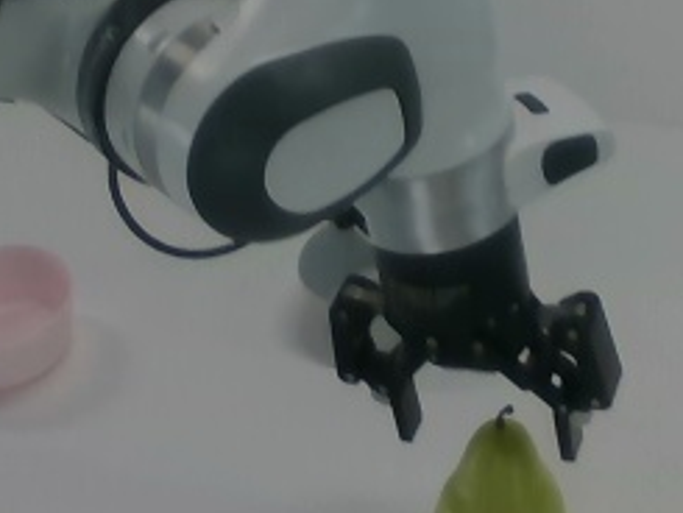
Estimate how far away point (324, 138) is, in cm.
70.3
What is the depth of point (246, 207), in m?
0.705
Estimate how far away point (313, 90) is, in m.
0.694
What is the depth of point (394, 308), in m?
0.846
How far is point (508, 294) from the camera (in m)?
0.833
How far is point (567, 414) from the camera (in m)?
0.874
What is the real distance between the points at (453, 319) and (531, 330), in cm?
4.7
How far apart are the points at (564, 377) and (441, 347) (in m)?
0.068
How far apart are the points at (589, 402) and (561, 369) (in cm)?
2.8
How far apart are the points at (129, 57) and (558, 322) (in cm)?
26.5
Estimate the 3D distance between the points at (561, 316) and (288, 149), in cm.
21.8
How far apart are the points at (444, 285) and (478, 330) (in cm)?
5.7
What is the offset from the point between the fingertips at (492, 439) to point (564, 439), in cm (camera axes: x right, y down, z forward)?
3.3, -0.6, -3.8
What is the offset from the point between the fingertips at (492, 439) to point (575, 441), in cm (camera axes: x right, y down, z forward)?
4.0, -0.4, -3.4
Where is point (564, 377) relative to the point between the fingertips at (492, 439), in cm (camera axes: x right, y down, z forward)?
3.3, -3.9, -4.0
